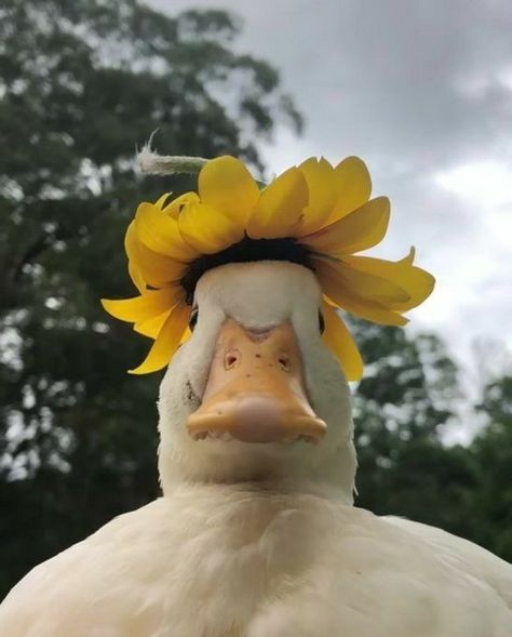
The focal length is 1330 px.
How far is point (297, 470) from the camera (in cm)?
58.7
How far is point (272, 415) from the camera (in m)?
0.521
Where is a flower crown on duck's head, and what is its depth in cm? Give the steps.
Position in the image: (265, 231)
Opposite edges: (125, 248), (414, 251)
Span in pixels = sqrt((414 - 125)^2 + (251 - 248)^2) = 289 px
Actual span ≈ 13.0 cm
Distance = focal length * actual span / span in pixels = 1330 * 13.0 / 289 = 59.8 cm
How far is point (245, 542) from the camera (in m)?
0.555
